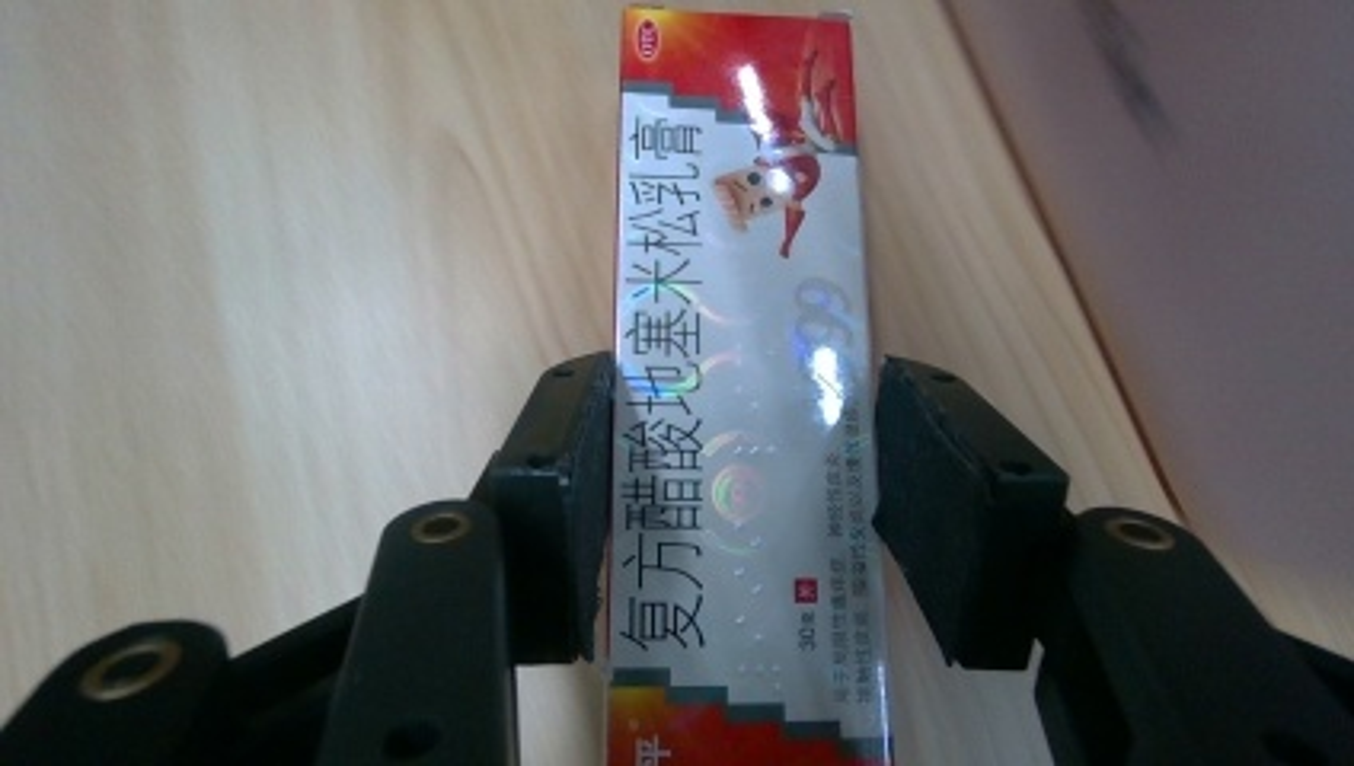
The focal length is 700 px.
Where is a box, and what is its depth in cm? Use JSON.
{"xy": [745, 598], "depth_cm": 8.7}
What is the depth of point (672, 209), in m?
0.100
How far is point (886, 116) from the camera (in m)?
0.144
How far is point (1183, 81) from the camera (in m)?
0.150
